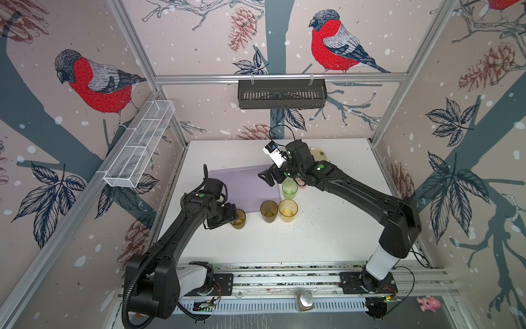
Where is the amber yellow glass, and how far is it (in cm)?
(288, 208), 93.0 cm
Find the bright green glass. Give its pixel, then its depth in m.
(289, 189), 0.989 m
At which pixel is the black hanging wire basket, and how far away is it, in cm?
(281, 95), 105.9 cm
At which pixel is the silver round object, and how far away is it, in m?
(304, 302), 0.621 m
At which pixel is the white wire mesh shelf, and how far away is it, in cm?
(138, 142), 79.7 cm
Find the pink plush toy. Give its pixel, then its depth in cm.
(428, 303), 68.3 cm
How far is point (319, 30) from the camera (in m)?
0.823
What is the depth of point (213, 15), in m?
0.779
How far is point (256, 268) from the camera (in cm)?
80.8
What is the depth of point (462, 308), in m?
0.704
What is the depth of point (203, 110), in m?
1.097
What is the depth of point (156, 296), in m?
0.395
